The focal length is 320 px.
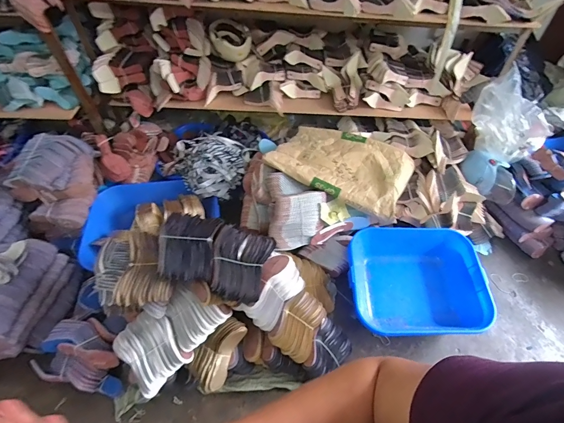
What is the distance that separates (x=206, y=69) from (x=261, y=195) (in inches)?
30.34

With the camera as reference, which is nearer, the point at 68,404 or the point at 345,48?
the point at 68,404

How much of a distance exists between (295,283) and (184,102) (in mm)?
1214

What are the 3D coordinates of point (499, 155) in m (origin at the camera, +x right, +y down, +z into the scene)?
(1.169, -0.302, 1.598)

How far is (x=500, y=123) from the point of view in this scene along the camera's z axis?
1708mm

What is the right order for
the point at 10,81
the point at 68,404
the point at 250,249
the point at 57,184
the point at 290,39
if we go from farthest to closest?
the point at 290,39 → the point at 10,81 → the point at 57,184 → the point at 68,404 → the point at 250,249

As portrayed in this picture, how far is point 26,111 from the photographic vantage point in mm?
1749

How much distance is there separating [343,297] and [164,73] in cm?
144.7

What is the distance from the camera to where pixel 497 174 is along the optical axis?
5.286ft

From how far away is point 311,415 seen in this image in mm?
320

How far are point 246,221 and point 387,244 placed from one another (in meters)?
0.73

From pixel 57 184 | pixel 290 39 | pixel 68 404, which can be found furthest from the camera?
pixel 290 39

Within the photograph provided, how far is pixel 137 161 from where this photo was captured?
5.960 ft

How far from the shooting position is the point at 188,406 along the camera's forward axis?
1.28 metres

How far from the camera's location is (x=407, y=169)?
161.2 centimetres

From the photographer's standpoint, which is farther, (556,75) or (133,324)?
(556,75)

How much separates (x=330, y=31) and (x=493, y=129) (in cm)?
118.3

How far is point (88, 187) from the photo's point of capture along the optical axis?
5.314 ft

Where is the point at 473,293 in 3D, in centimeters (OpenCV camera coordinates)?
(90.2, 38.6, 140.7)

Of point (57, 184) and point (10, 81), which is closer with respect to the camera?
point (57, 184)

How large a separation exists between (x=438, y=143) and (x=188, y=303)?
1.45 m

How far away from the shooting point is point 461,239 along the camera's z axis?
1.49 meters

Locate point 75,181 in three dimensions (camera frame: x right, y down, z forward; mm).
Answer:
(-932, -139, 1582)
